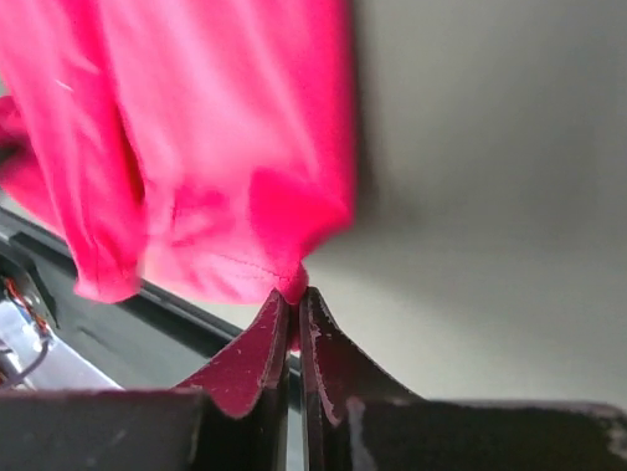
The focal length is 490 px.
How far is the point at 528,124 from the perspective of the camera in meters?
0.107

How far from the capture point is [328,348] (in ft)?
0.312

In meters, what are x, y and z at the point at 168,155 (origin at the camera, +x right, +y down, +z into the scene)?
(-0.054, -0.030, 0.179)

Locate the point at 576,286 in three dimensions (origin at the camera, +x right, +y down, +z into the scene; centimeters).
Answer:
(6.5, 1.3, 12.1)

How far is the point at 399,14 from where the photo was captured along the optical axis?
0.362ft

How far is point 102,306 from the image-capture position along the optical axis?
1.154ft

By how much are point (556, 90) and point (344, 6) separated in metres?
0.053

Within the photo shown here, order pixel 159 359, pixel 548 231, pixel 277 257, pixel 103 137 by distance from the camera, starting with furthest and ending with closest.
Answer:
pixel 159 359
pixel 103 137
pixel 277 257
pixel 548 231

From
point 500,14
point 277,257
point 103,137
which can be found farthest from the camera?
point 103,137

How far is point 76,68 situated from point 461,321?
163 millimetres

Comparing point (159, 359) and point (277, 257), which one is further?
point (159, 359)

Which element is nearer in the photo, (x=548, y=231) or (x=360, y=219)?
(x=548, y=231)

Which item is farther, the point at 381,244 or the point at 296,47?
the point at 381,244

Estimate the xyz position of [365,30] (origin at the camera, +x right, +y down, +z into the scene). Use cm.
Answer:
(1.3, -5.0, 11.8)

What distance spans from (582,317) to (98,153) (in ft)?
0.583

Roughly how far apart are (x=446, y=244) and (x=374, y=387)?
7.1 cm

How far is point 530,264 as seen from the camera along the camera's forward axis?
0.411 ft

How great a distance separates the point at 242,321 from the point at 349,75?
0.156m

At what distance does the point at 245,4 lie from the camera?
0.127 m

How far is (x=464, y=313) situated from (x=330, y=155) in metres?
0.063

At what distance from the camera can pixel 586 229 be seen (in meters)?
0.111

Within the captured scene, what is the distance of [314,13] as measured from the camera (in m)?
0.120

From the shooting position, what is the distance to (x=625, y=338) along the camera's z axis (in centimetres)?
12.0
